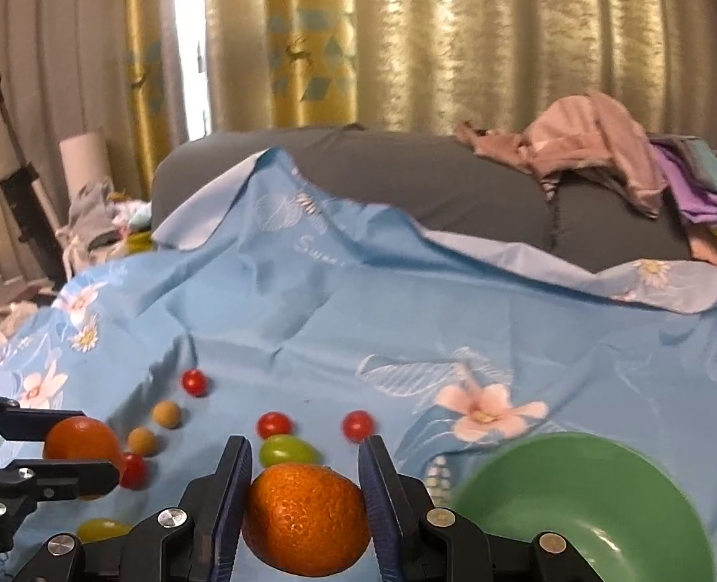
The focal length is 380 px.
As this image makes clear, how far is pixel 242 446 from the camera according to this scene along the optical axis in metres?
0.10

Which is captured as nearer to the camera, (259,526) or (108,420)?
(259,526)

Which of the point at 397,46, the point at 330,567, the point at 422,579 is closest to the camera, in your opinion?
the point at 422,579

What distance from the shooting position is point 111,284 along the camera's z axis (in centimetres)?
50.5

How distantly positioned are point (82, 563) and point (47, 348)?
1.561 ft

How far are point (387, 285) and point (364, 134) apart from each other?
30.5 cm

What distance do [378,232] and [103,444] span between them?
1.613 feet

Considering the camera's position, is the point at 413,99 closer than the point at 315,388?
No

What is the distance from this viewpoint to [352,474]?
0.905ft

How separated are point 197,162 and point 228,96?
42.2 centimetres

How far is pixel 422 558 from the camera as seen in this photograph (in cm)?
6.5

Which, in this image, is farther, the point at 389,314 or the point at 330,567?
the point at 389,314

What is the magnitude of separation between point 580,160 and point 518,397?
39.8 centimetres

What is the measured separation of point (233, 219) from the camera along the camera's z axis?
2.114 ft

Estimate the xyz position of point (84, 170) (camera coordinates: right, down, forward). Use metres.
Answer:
(-0.838, -0.424, 0.942)

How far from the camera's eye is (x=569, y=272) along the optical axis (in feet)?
1.67

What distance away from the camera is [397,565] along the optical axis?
0.06 metres

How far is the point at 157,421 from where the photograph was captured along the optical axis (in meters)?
0.30

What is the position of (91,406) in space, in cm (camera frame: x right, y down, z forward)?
(-27.2, 11.2, 30.7)

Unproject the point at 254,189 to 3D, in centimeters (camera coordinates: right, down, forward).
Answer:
(-17.2, -17.8, 62.2)

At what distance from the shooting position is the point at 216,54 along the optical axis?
885mm

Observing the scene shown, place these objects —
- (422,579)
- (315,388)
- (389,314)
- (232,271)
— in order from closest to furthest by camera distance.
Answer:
(422,579)
(315,388)
(389,314)
(232,271)

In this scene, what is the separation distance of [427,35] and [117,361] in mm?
1019
